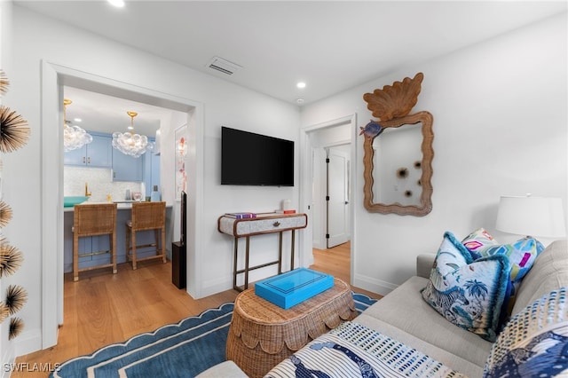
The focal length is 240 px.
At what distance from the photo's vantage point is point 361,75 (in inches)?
109

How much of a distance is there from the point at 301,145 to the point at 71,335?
3215 millimetres

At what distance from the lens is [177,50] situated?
2.31 metres

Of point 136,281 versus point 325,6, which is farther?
point 136,281

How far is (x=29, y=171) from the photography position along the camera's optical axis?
1.78 metres

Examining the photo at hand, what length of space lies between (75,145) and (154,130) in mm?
1797

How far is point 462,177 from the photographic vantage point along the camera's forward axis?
221cm

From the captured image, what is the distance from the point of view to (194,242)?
267 centimetres

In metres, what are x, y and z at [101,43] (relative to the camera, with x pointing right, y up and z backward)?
(-1.57, 1.25, -2.09)

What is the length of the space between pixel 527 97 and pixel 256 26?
2236 millimetres

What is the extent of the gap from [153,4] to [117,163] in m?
5.19

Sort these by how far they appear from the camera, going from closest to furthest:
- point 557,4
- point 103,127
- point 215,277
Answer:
1. point 557,4
2. point 215,277
3. point 103,127

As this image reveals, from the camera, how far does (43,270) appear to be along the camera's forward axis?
1811mm

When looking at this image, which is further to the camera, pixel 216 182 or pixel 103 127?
pixel 103 127

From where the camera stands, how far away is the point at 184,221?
3033mm

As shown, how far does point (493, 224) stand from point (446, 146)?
781 millimetres

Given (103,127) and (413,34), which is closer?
(413,34)

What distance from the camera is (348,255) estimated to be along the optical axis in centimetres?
437

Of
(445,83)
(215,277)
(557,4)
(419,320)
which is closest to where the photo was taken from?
(419,320)

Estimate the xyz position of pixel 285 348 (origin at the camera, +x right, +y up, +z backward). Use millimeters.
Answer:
(7, -819, -1248)

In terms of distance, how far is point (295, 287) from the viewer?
1.55 m

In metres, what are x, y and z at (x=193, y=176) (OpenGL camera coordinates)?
(-1.00, 0.14, -2.70)

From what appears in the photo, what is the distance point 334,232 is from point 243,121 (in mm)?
3115
